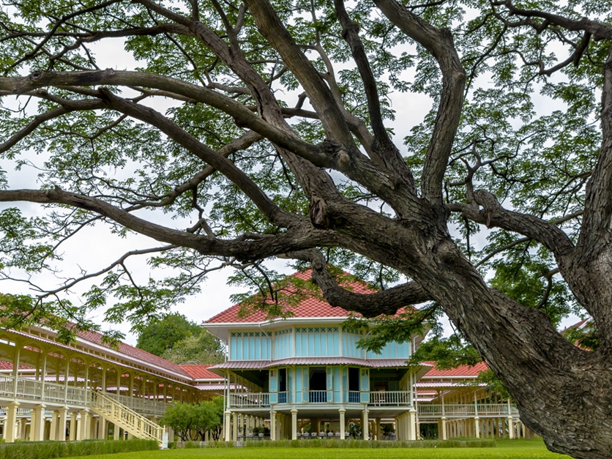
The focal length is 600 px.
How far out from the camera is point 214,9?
10.6 metres

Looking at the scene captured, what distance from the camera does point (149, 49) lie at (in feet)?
34.5

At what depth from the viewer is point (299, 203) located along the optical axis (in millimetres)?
12265

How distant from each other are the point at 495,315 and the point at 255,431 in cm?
2781

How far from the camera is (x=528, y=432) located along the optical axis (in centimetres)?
3927

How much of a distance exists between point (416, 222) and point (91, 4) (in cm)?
654

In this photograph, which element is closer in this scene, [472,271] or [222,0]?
[472,271]

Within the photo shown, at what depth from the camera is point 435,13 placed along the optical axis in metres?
10.2

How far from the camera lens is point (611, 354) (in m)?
5.13

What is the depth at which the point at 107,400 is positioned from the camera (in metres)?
28.4

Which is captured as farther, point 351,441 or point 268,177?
point 351,441

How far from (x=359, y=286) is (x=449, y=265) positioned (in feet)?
66.3

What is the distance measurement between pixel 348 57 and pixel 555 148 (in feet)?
13.8

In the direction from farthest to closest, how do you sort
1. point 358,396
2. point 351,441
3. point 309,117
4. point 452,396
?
point 452,396 → point 358,396 → point 351,441 → point 309,117

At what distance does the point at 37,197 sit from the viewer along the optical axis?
6.93 meters

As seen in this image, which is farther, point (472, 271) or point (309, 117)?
point (309, 117)

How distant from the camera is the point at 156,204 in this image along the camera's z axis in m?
9.90

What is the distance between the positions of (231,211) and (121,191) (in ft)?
7.16

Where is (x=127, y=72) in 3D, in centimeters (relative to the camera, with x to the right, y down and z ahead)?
(-152, -134, 515)

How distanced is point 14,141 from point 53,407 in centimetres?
1995

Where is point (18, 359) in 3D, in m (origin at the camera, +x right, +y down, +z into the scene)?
(-10.26, 4.63, 21.68)

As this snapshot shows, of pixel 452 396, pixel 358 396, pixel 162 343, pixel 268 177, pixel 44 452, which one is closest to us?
pixel 268 177

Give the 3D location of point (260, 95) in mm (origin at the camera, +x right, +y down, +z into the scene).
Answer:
(-550, -1613, 7239)
